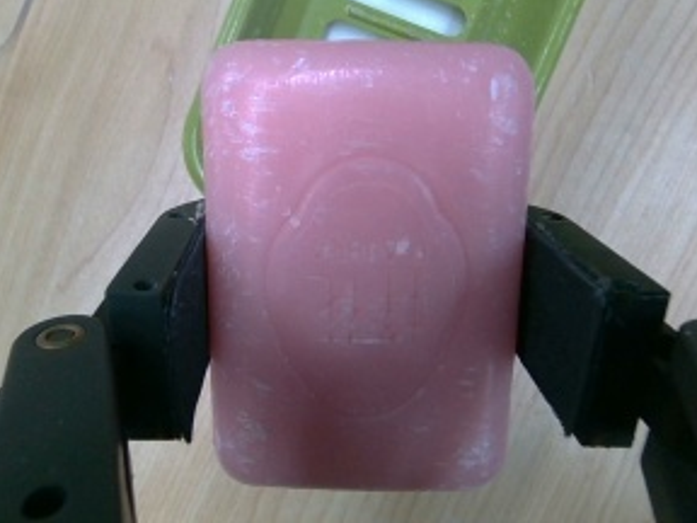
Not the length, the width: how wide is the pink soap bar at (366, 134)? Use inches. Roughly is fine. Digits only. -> 2
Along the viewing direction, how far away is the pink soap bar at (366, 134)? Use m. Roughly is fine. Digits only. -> 0.07
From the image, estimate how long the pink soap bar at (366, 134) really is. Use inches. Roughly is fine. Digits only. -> 3
